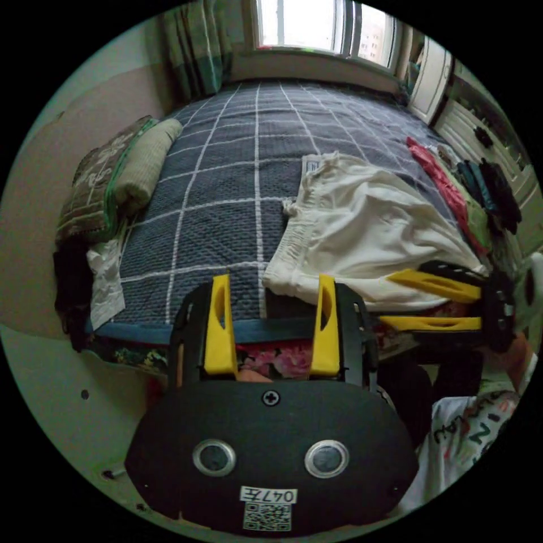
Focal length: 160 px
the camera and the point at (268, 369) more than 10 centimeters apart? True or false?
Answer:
True
